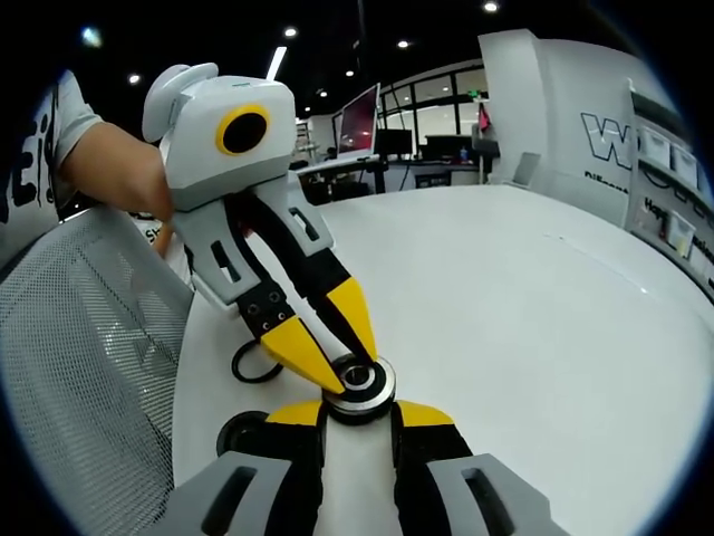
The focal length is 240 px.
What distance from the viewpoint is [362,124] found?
629 millimetres

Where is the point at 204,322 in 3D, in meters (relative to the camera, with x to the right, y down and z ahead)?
(-0.163, 0.039, 0.208)

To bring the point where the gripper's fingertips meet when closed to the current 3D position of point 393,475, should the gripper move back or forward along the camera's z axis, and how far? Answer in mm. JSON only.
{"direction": "back", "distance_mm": 37}

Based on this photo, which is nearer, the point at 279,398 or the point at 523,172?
the point at 279,398

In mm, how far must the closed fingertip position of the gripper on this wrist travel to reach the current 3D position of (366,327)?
38

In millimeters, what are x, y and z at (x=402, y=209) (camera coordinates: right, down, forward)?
(95, -170, 503)

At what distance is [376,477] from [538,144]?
247.0 centimetres

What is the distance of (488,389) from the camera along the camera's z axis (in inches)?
4.88

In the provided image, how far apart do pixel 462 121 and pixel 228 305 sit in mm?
3773

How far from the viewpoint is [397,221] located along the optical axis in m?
0.423

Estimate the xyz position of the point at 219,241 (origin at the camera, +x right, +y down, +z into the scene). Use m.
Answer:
(-0.073, -0.023, 0.105)

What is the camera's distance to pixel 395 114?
346.1cm

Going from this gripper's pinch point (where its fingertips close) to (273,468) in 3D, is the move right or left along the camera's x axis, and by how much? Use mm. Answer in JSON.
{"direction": "left", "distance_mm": 28}

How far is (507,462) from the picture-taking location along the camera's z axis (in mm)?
79

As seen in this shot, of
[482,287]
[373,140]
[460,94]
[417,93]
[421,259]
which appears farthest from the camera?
[417,93]

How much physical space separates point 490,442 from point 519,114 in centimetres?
256.6

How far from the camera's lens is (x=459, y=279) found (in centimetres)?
23.6

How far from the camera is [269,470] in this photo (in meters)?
0.048

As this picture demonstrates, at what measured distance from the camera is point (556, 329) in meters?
0.153

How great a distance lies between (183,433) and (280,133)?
19.1 cm

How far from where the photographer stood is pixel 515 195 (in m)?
0.669

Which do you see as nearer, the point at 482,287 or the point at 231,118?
the point at 231,118

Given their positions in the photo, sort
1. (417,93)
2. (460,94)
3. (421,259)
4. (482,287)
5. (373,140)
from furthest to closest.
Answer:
1. (417,93)
2. (460,94)
3. (373,140)
4. (421,259)
5. (482,287)

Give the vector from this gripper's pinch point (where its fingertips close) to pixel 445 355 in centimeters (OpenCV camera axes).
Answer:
(5.7, -1.2, 2.9)

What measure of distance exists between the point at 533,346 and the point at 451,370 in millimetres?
77

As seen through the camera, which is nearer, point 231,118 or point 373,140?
point 231,118
